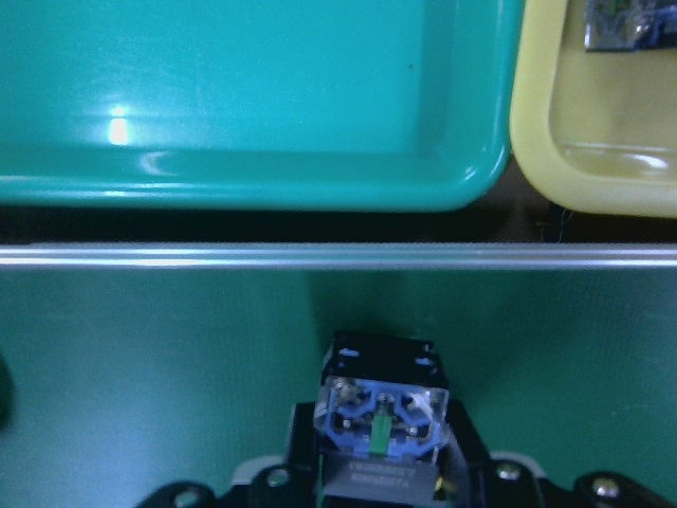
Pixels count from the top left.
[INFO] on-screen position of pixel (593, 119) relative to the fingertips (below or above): above
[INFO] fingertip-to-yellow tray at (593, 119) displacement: right: 9.6 centimeters, then up: 10.9 centimeters, then forward: 6.1 centimeters
